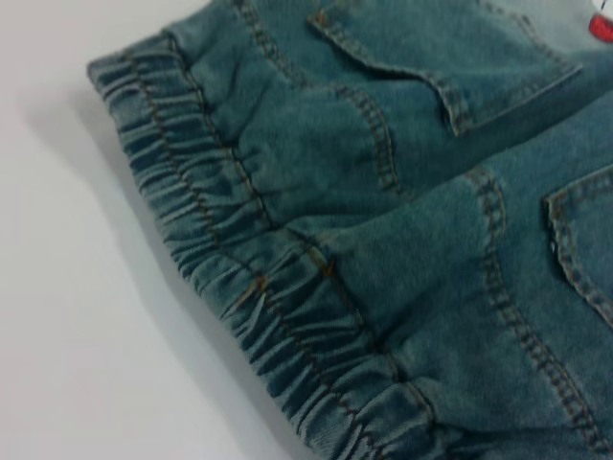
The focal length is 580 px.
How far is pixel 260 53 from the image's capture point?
11.54 inches

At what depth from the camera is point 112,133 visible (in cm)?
26.0

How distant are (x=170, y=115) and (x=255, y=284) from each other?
0.291 feet

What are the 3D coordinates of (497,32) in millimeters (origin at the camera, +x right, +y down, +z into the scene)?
(118, -120, 352)

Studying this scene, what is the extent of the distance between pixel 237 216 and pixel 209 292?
3.6cm

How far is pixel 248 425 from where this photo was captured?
0.657 ft

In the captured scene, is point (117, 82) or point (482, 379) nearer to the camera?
point (482, 379)

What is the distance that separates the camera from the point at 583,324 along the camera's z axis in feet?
0.775

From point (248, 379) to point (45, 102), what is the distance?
15.5 cm

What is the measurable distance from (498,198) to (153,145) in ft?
0.481

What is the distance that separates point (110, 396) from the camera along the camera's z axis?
0.197m

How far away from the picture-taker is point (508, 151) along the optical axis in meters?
0.265

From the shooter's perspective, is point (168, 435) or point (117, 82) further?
point (117, 82)

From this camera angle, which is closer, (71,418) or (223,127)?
(71,418)

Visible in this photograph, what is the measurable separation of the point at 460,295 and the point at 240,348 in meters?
0.089

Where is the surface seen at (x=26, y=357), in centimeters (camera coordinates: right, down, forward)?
(-9.2, 4.2, 19.9)

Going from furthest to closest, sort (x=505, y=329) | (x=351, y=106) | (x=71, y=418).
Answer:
(x=351, y=106) → (x=505, y=329) → (x=71, y=418)

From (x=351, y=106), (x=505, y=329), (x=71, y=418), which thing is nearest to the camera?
(x=71, y=418)

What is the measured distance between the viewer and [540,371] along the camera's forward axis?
21.8cm

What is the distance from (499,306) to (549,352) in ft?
0.080

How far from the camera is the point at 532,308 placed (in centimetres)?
23.5

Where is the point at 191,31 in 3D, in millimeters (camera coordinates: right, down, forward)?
(-52, -97, 283)

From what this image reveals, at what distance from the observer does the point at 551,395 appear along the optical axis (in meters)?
0.215
